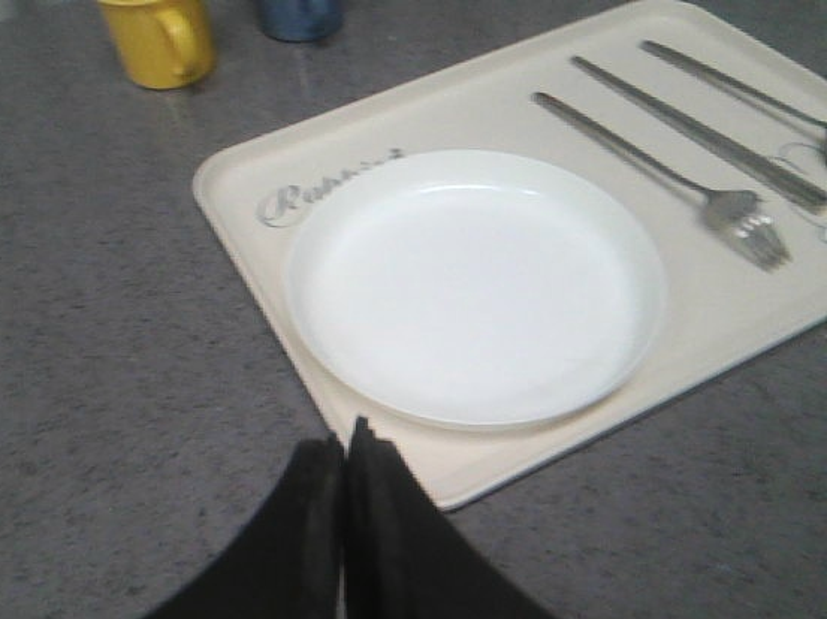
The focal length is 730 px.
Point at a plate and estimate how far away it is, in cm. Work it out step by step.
Location: (473, 287)
Opposite edges: (286, 289), (664, 289)
Apparent size = 664 - 286 = 378 px
True size: about 18.4 cm
Depth = focal length * true size / apparent size = 730 * 18.4 / 378 = 35.5 cm
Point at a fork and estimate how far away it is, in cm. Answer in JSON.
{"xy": [732, 216], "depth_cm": 39.2}
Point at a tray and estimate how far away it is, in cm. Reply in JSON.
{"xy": [732, 310], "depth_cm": 35.9}
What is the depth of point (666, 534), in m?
0.291
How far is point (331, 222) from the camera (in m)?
0.407
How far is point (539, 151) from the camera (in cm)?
44.9
